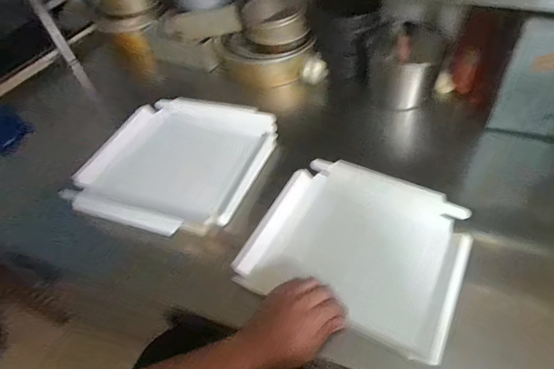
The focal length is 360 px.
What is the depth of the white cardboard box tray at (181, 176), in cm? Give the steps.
Endpoints: (60, 195), (275, 117)
True size ≈ 46.7 cm
Size in the image = √((275 − 60)² + (195 − 117)²) = 229 px
Depth = focal length × true size ÷ size in the image = 360 × 46.7 ÷ 229 = 73.4 cm
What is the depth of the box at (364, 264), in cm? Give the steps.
Endpoints: (267, 210), (459, 294)
True size ≈ 35.7 cm
Size in the image = √((459 − 267)² + (294 − 210)²) = 210 px
Depth = focal length × true size ÷ size in the image = 360 × 35.7 ÷ 210 = 61.2 cm
